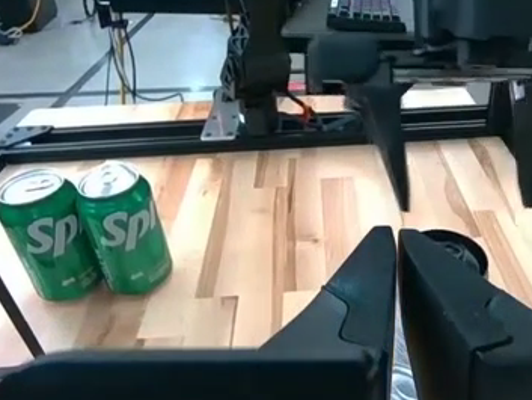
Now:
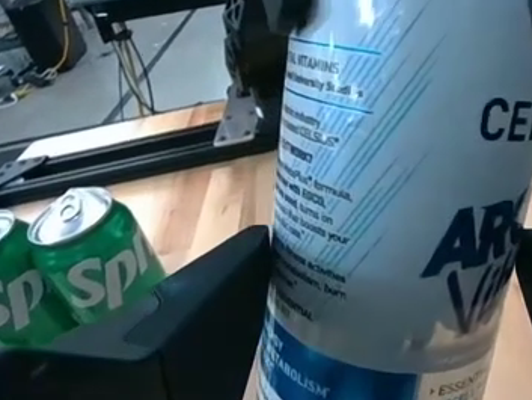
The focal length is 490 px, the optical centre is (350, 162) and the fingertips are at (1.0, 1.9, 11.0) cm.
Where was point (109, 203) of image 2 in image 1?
[136, 175]
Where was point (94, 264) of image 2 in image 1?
[122, 217]
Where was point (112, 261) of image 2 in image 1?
[134, 217]
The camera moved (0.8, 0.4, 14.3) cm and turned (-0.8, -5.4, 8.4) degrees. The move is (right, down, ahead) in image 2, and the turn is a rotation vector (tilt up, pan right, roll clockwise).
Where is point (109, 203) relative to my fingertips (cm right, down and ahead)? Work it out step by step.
Match in image 1: (136, 175)
Lens distortion: small
Without the rotation = (136, 175) rotated by (0.8, 5.4, -8.4) degrees = (192, 195)
Disparity in x = 192 - 109 = 83 px
Pixels from centre = 192 - 350 = -158 px
Depth = (focal length * move right - pixels from centre * move ahead) / disparity = (490 * 0.8 - (-158) * 14.3) / 83 = (392 - (-2259.4)) / 83 = 2651.4 / 83 = 31.9 cm
Right of the camera: about -15.9 cm
Down from the camera: about 2.6 cm
From the fingertips = (right, down, depth) - fingertips = (-15.9, 2.6, 31.9) - (1.0, 1.9, 11.0) = (-16.9, 0.7, 20.9) cm
Would the fingertips close on that exact spot? no
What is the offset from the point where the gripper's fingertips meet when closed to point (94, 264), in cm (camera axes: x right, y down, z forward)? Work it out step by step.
Match in image 1: (122, 217)
Lens distortion: small
Without the rotation = (122, 217) rotated by (0.8, 5.4, -8.4) degrees = (186, 236)
Disparity in x = 186 - 94 = 92 px
Pixels from centre = 186 - 350 = -164 px
Depth = (focal length * move right - pixels from centre * move ahead) / disparity = (490 * 0.8 - (-164) * 14.3) / 92 = (392 - (-2345.2)) / 92 = 2737.2 / 92 = 29.8 cm
Right of the camera: about -15.8 cm
Down from the camera: about 6.3 cm
From the fingertips = (right, down, depth) - fingertips = (-15.8, 6.3, 29.8) - (1.0, 1.9, 11.0) = (-16.8, 4.4, 18.8) cm
Would the fingertips close on that exact spot? no
